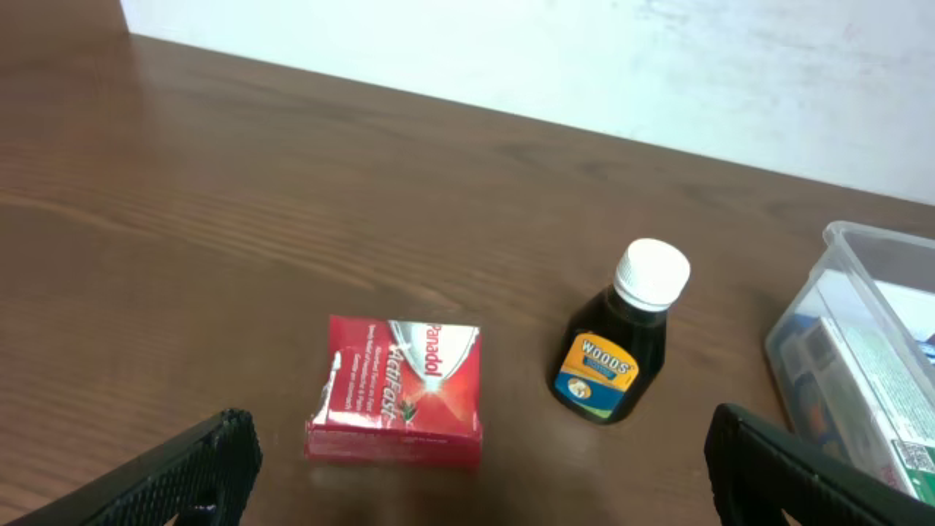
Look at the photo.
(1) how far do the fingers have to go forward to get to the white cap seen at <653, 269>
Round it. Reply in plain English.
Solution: That'd be 5 in.
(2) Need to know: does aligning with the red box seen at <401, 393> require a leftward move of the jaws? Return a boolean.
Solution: True
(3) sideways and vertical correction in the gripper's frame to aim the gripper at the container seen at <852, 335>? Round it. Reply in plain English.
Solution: In gripper coordinates, pointing the fingers straight at the container seen at <852, 335> calls for a shift of 9 in to the right and 3 in down.
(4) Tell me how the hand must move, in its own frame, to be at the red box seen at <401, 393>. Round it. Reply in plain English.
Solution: The hand-frame displacement from the fingertips to the red box seen at <401, 393> is 1 in to the left, 4 in down and 4 in forward.
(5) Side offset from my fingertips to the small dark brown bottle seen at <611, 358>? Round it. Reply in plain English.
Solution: Approximately 3 in to the right.
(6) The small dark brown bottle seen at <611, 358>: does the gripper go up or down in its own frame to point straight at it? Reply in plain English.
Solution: The gripper should go down.
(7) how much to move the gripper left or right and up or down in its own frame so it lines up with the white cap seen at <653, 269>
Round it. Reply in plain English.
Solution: It's 3 in to the right and 1 in down.
